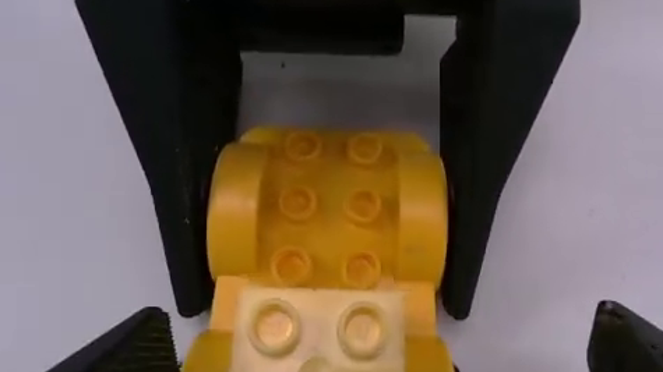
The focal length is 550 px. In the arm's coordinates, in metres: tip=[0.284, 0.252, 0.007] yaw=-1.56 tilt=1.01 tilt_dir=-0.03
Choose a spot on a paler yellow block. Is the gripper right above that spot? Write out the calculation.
Paler yellow block: at (320, 364)
Spot straight below the gripper: (378, 338)
Gap right in the picture ≈ -0.010 m
Gap up in the picture ≈ -0.004 m
Picture right, in the arm's axes = (cos(yaw), sin(yaw)) = (cos(-1.56), sin(-1.56)) = (0.011, -1.000)
Picture up, in the arm's axes = (-sin(yaw), cos(yaw)) = (1.000, 0.011)
Move = gap right × picture right + gap up × picture up = -0.010 × (0.011, -1.000) + (-0.004) × (1.000, 0.011) = (-0.004, 0.010) m
New position = tip + move = (0.284, 0.252) + (-0.004, 0.010) = (0.280, 0.262) m
Distance to move = √((-0.004)² + 0.010²) = 0.011 m
Lined up (within 0.02 m)? 0.011 < 0.02, so yes
